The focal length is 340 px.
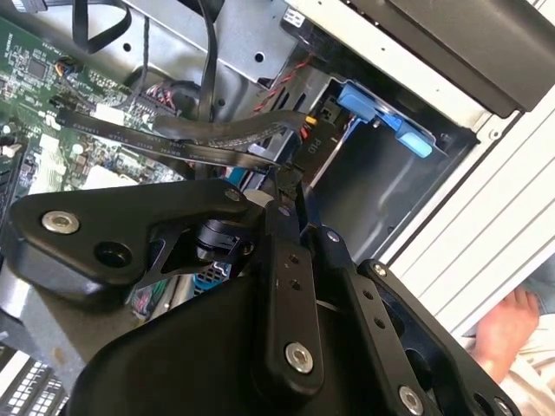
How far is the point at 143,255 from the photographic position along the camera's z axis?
0.237 feet

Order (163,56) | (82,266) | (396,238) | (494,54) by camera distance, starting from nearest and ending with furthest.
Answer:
(82,266), (494,54), (396,238), (163,56)

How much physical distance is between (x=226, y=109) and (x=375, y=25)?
0.184m

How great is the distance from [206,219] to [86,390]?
5.5 centimetres

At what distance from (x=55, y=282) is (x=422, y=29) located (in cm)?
13.6

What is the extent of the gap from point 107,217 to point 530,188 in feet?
1.329

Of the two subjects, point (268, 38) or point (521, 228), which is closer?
point (268, 38)

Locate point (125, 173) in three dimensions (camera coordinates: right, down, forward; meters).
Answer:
(-0.131, -0.029, 0.296)

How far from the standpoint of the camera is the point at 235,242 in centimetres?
10.9

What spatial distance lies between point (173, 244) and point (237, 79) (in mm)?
216

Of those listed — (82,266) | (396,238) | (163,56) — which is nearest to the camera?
(82,266)

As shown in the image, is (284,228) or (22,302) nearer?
(22,302)

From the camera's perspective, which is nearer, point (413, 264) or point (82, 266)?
point (82, 266)

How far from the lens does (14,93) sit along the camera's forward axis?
0.262m

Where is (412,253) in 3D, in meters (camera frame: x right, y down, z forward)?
(0.150, 0.051, 0.379)

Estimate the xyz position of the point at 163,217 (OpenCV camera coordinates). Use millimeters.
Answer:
(-28, 3, 85)

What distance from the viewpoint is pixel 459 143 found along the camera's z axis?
0.510 ft

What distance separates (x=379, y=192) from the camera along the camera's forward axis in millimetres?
206

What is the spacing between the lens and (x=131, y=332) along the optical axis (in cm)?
6.3

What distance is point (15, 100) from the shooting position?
26.4 centimetres

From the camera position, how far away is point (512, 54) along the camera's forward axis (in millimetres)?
128

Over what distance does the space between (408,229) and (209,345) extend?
12.6 cm

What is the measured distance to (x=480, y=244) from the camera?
379 millimetres
